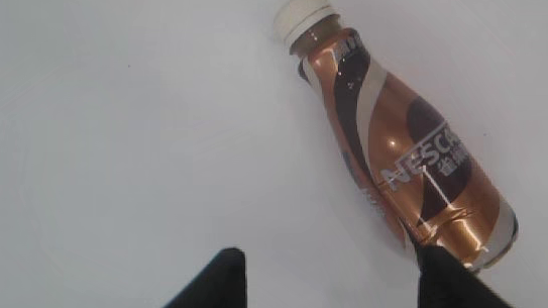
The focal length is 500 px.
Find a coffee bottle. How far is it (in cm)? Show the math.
Location: (410, 164)
Edge pixels: (288, 2), (486, 266)
Size in the image = sqrt((486 - 288)^2 + (266 - 2)^2) = 330 px
True size: about 16.3 cm
Distance from the camera = focal length * true size / size in the image = 500 * 16.3 / 330 = 24.7 cm
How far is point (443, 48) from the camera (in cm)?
28.7
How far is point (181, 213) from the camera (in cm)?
30.0
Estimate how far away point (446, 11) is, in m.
0.285
